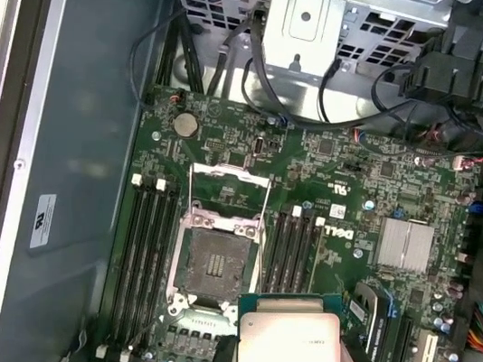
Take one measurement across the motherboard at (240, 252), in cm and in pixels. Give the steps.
Real size ≈ 30.5 cm
Edge pixels: (116, 236), (456, 282)
Apparent size = √((456 - 116)² + (282 - 236)²) = 343 px
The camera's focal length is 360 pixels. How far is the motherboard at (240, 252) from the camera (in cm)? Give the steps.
Distance from the camera = focal length × real size / apparent size = 360 × 30.5 / 343 = 32.0 cm
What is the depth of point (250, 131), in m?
0.316
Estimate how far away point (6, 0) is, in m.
0.154
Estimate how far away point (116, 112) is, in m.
0.260
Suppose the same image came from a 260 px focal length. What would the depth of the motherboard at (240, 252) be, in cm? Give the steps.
Distance from the camera = focal length × real size / apparent size = 260 × 30.5 / 343 = 23.1 cm
